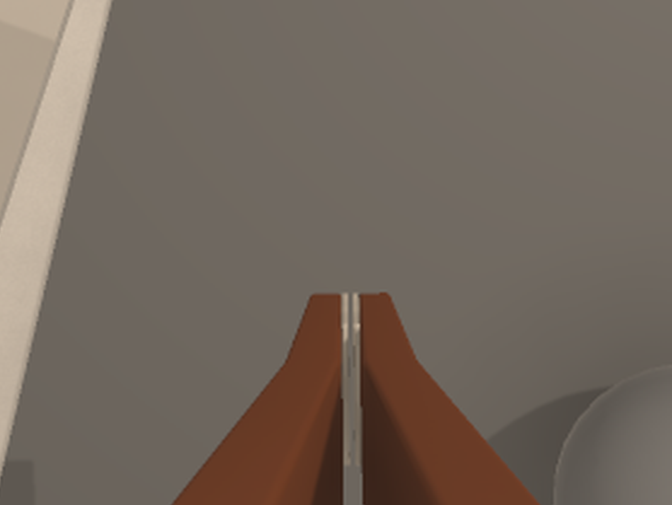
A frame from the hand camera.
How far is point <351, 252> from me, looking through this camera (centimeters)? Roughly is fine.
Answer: Depth: 25 cm.
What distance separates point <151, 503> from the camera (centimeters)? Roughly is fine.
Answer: Point <151, 503> sits about 27 cm away.
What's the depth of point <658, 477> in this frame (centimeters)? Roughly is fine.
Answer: Close to 21 cm.
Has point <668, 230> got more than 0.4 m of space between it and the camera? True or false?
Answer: false
